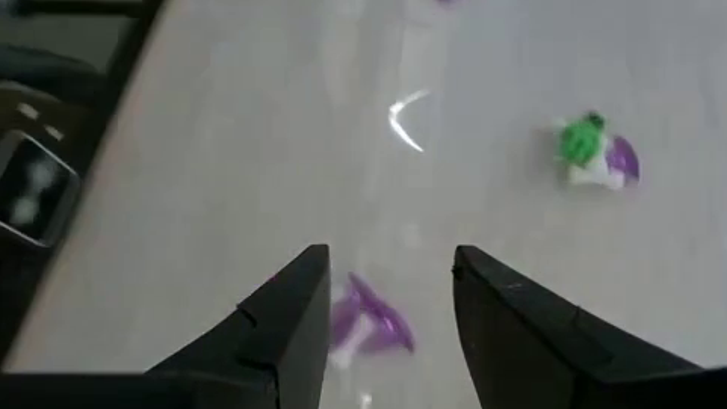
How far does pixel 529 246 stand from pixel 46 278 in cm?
22.9

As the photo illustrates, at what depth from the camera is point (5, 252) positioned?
22.3 cm

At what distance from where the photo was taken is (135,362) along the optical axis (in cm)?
21.3

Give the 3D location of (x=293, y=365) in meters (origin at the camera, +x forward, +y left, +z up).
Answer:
(0.066, 0.009, -0.022)

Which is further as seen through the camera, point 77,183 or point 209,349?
point 77,183

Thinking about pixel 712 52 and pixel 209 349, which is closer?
pixel 209 349

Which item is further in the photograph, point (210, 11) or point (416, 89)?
point (210, 11)

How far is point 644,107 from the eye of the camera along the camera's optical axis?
25.3 centimetres

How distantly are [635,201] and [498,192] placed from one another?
63 mm

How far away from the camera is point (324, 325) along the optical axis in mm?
91

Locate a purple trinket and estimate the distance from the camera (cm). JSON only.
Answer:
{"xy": [368, 323], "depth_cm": 21.1}

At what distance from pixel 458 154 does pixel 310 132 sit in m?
0.08

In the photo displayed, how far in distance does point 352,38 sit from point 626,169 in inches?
6.57

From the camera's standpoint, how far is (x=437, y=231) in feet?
0.75

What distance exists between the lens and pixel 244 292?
22.3 cm

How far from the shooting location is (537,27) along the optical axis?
0.938 ft

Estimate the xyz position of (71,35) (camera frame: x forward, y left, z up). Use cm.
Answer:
(123.2, 74.9, 43.4)

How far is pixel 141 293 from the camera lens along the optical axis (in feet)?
0.75
